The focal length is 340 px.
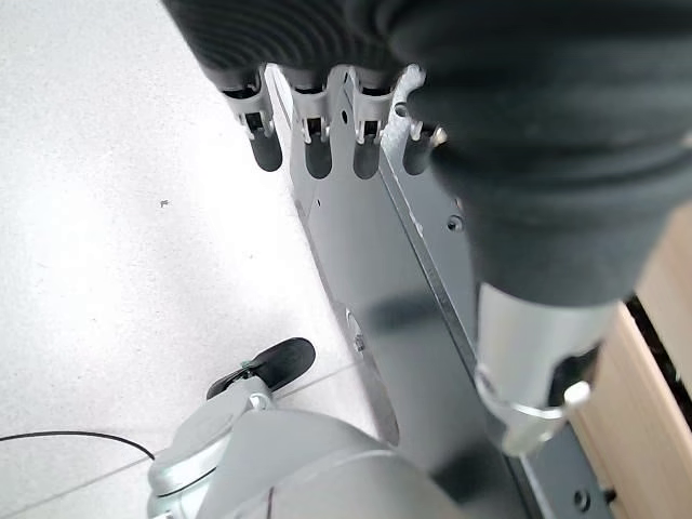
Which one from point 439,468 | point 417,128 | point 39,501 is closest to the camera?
point 417,128

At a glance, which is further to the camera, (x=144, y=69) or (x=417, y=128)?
(x=144, y=69)

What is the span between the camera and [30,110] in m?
0.574

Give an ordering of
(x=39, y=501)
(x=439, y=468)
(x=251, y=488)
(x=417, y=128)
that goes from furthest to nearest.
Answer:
(x=39, y=501) > (x=439, y=468) > (x=417, y=128) > (x=251, y=488)

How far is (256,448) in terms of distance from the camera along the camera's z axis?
144 mm

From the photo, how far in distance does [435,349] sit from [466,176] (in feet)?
0.480

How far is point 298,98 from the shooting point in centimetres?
13.8

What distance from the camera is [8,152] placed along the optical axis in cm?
55.4

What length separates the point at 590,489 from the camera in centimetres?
13.3

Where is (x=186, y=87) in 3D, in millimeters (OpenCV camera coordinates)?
(-316, -363, 642)

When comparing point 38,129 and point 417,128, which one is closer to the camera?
point 417,128

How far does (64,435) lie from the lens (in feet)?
1.642

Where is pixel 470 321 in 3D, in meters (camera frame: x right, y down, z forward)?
(0.053, 0.019, 0.153)

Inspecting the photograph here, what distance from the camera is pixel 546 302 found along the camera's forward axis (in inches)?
2.46

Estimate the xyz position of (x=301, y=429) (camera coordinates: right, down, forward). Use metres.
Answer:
(-0.022, 0.063, 0.142)

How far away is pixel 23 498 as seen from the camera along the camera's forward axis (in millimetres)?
473

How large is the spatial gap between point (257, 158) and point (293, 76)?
0.159ft

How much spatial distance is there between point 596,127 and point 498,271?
28 mm

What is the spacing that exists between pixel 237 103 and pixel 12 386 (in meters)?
0.640

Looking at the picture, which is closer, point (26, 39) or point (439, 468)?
point (439, 468)

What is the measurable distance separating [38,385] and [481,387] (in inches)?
26.40

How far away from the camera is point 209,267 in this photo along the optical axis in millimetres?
589
